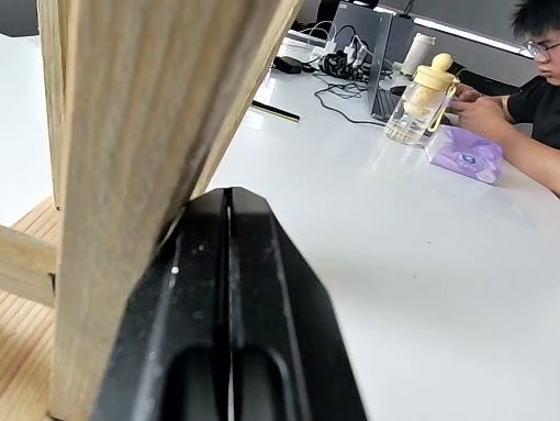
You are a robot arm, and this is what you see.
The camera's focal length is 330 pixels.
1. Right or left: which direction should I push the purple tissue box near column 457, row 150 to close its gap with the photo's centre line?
left
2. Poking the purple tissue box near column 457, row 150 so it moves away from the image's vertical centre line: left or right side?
left
